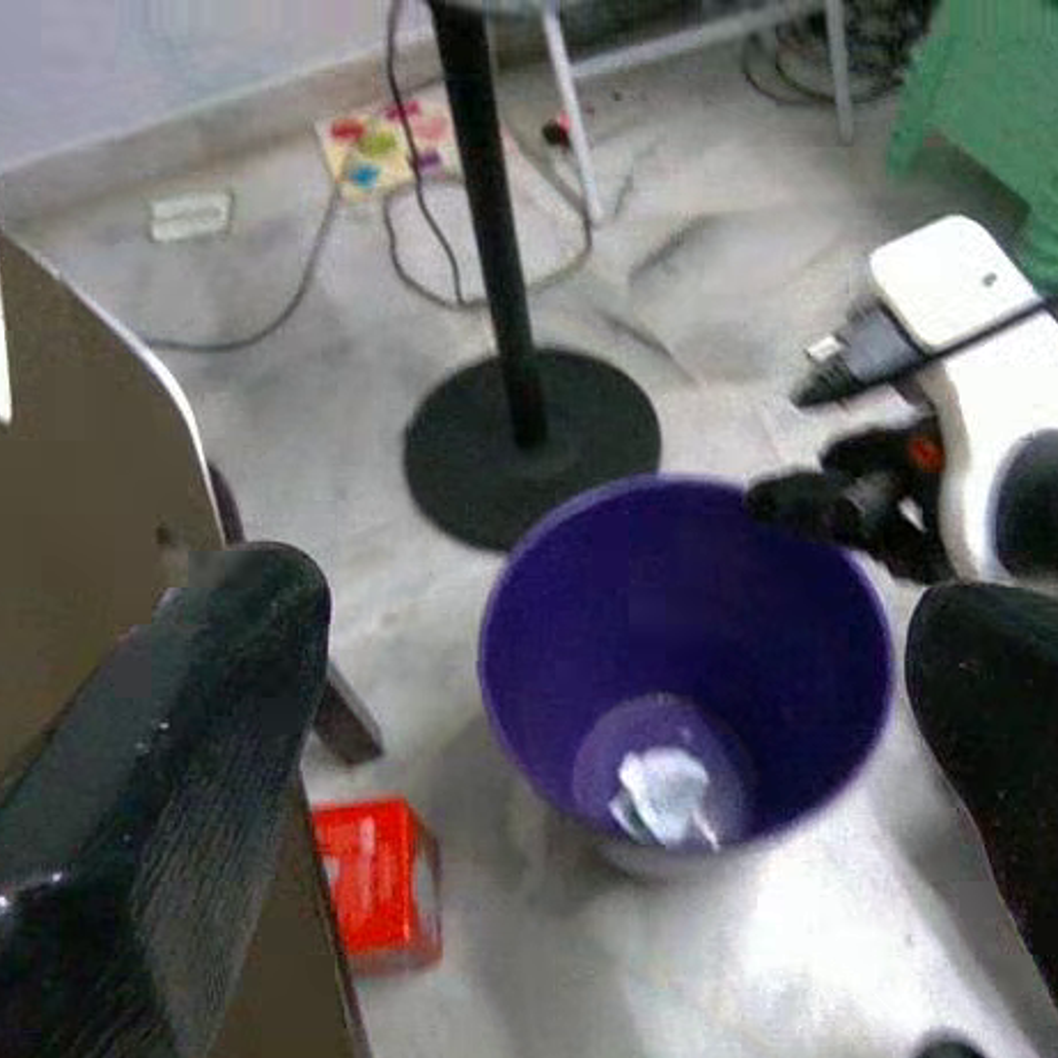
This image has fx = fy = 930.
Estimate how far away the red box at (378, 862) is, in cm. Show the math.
Real size: about 14.0 cm
Endpoints: (369, 798), (394, 971)
Size in pixels = sqrt((394 - 369)^2 + (971 - 798)^2) = 175 px
Distance from the camera = focal length * real size / size in pixels = 930 * 14.0 / 175 = 74.4 cm
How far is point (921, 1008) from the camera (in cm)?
75.6
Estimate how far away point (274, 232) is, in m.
1.249
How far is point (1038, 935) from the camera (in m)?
0.079
